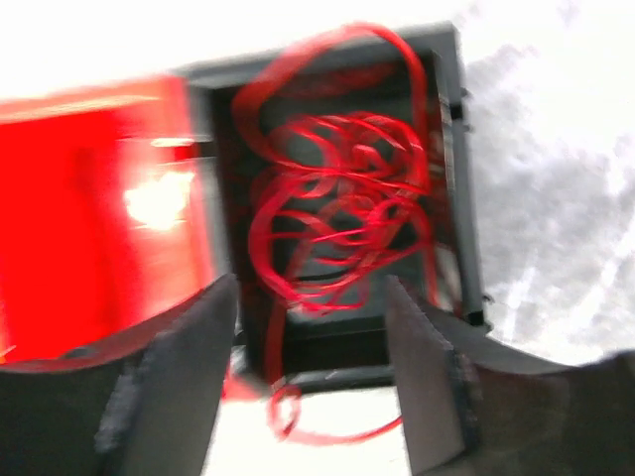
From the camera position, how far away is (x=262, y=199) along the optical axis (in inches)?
9.29

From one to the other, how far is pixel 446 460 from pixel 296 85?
0.161 metres

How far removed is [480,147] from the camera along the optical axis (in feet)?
0.781

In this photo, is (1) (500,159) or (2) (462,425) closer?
(2) (462,425)

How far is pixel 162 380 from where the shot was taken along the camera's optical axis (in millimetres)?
82

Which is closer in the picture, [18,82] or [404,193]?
[404,193]

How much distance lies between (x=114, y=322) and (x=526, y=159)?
0.952 ft

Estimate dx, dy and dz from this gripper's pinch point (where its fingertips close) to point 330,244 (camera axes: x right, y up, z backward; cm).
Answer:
(0.9, 1.3, -9.4)

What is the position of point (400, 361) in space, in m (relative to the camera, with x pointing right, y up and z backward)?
(0.024, -0.039, -0.122)

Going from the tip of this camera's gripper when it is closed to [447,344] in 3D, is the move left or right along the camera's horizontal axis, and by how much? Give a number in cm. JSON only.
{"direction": "right", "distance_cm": 3.1}

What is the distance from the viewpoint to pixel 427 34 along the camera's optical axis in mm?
158

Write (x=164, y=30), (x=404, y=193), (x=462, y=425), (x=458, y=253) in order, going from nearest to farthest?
1. (x=462, y=425)
2. (x=458, y=253)
3. (x=404, y=193)
4. (x=164, y=30)

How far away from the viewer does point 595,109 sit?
0.230 m

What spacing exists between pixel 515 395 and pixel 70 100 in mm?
204

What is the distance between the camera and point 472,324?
0.571 ft

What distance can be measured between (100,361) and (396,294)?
0.293 feet

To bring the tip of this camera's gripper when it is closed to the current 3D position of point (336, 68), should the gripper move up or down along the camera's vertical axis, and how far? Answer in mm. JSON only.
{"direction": "up", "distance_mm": 90}

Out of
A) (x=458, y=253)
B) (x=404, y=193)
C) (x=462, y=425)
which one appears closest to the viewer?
(x=462, y=425)

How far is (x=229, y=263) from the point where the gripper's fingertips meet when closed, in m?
0.048

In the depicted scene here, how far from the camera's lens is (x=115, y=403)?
0.064m

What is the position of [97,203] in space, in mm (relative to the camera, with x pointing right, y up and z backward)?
(-151, 21, -257)

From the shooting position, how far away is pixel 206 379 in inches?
4.35

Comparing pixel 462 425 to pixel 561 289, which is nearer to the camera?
pixel 462 425

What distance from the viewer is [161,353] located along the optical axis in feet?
0.266

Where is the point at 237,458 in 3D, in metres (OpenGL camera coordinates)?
(-0.063, -0.160, -0.278)

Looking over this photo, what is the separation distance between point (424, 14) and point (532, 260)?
0.165 metres

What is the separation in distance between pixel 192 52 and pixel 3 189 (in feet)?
0.432
